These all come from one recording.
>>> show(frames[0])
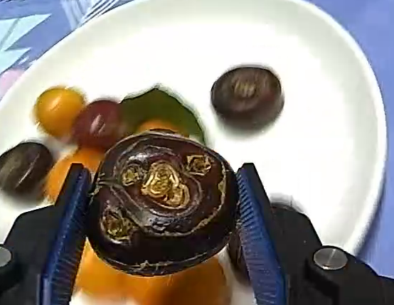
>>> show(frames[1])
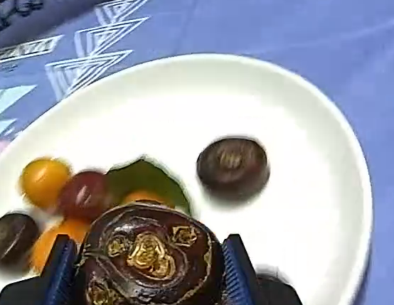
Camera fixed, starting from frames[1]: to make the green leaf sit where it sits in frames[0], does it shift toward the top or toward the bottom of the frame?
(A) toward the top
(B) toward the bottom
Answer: A
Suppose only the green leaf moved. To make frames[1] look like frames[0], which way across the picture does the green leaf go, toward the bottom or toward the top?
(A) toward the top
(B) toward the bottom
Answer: A
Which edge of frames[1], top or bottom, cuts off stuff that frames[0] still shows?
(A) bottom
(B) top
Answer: A
